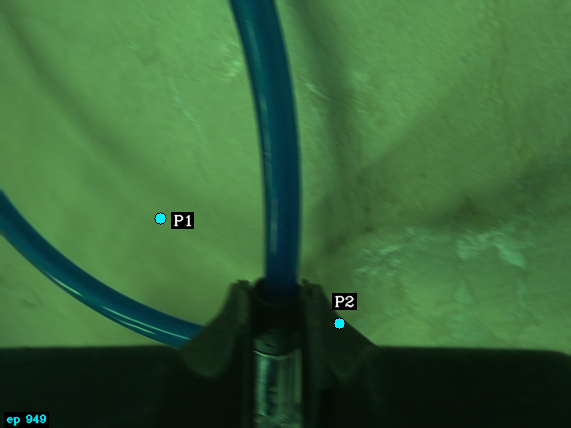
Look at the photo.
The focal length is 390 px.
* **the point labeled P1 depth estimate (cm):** 21
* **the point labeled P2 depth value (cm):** 11
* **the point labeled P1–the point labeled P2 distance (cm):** 14
